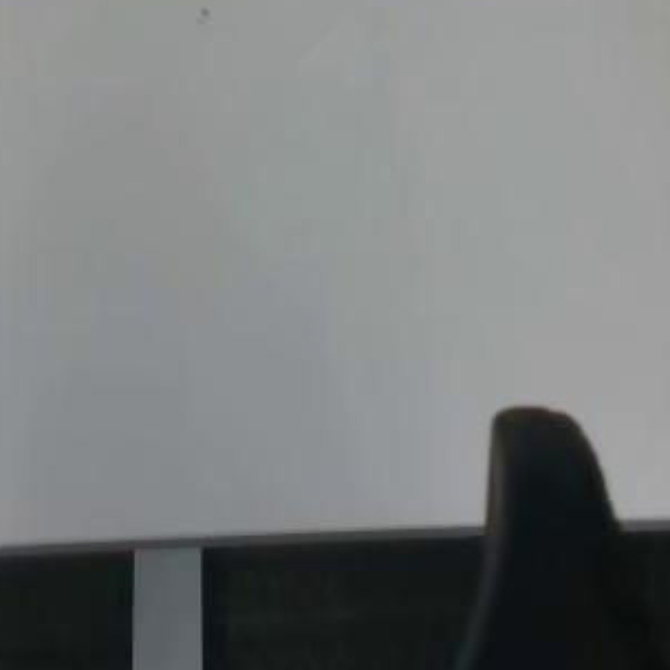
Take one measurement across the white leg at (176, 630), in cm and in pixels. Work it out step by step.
Real size ≈ 6.5 cm
Edges: (133, 630), (201, 630)
Apparent size = 201 - 133 = 68 px
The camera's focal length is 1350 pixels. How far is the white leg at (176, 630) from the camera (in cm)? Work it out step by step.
Distance from the camera = focal length * real size / apparent size = 1350 * 6.5 / 68 = 129.0 cm
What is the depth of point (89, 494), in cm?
47.8
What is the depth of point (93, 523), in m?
0.474
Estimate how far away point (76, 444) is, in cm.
48.6
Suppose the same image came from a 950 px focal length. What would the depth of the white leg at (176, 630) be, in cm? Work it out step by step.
Distance from the camera = focal length * real size / apparent size = 950 * 6.5 / 68 = 90.8 cm
